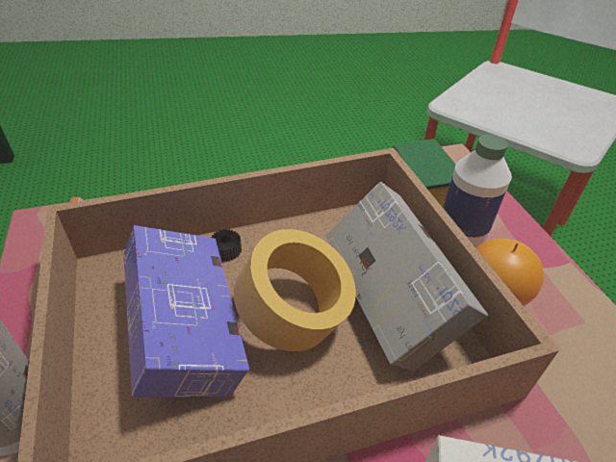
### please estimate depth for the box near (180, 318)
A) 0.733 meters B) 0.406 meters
B)

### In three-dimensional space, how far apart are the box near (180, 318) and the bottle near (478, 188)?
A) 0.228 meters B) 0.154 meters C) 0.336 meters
C)

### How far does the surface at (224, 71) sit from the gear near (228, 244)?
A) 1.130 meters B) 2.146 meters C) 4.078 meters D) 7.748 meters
B)

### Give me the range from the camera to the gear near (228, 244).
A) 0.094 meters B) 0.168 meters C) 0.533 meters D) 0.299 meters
C)

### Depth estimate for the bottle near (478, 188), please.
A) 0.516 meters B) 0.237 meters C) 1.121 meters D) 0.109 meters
A)

